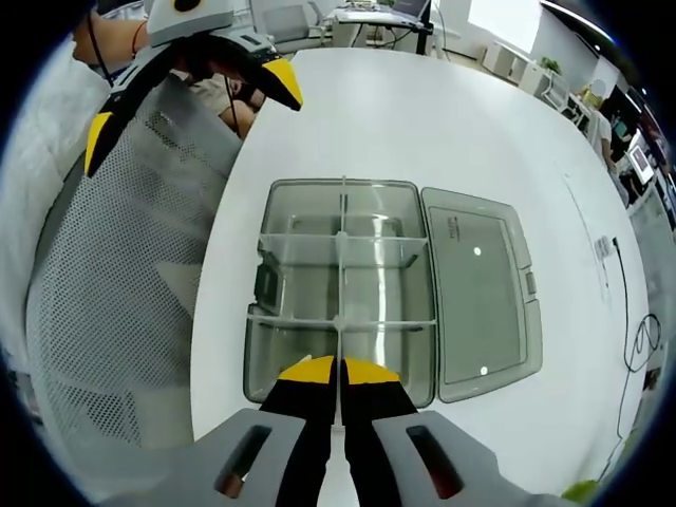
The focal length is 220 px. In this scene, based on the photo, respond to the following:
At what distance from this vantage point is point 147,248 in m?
0.158

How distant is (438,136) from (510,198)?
0.131 meters

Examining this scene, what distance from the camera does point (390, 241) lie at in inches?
5.70

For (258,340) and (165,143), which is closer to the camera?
(258,340)

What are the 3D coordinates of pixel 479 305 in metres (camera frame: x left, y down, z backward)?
(-0.110, 0.038, -0.148)

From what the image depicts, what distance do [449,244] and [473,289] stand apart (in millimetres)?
42

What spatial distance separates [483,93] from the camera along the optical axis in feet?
1.142

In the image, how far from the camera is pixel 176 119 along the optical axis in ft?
0.562

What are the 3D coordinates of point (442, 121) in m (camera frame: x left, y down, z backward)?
(-0.162, -0.213, -0.276)

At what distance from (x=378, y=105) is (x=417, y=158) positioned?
0.137 m

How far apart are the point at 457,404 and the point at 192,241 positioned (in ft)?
0.998

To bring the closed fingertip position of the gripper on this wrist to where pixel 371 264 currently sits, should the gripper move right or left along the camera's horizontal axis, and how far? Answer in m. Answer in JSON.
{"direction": "right", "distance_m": 0.023}

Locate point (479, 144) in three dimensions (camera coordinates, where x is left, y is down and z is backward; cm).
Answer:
(-21.3, -17.3, -25.8)

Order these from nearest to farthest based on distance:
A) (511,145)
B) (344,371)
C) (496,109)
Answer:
(344,371) < (511,145) < (496,109)

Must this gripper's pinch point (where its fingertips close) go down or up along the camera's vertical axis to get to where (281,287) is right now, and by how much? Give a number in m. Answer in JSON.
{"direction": "up", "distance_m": 0.036}

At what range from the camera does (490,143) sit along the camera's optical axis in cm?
26.2

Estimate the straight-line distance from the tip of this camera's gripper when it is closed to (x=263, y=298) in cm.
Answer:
6.7

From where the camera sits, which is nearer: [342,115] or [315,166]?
[315,166]

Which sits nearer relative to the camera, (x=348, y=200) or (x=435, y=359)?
(x=435, y=359)

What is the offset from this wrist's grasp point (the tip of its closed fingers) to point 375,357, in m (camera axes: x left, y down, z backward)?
(-0.024, 0.016, -0.034)

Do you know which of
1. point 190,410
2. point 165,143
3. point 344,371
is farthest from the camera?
point 165,143

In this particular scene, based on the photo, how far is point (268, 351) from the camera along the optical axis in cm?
15.9

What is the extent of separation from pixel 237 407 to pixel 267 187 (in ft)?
0.722

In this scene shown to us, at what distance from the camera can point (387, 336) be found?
0.165 meters

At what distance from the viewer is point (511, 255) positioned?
0.537 ft

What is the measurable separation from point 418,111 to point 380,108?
6.3 centimetres

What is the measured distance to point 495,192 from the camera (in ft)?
0.727
